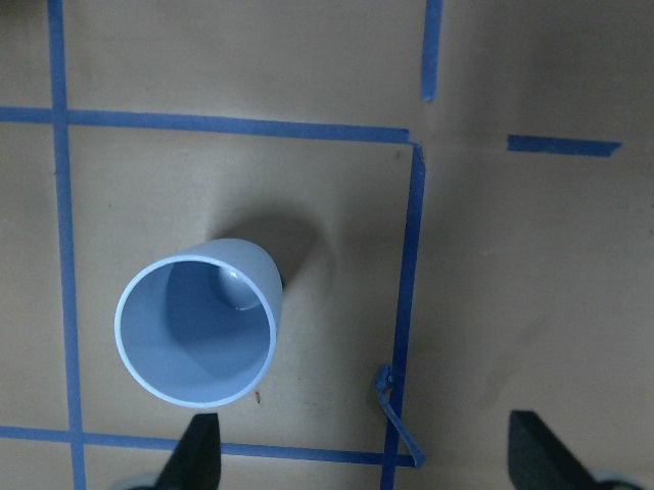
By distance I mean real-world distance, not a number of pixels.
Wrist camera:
distance from point (610, 354) to point (293, 163) ... 0.260 m
point (345, 256) observed depth ... 0.325 m
point (364, 201) z distance from camera ... 0.316 m
